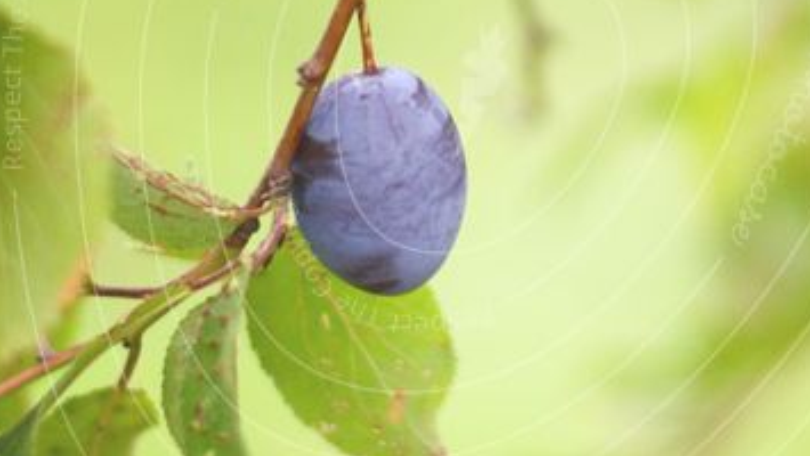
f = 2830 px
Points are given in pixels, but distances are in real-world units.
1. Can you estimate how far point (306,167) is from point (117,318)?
4.1 centimetres.
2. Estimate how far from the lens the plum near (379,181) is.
43.3 centimetres.
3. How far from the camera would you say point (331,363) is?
44.8 centimetres.
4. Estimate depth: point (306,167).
43.6 centimetres.
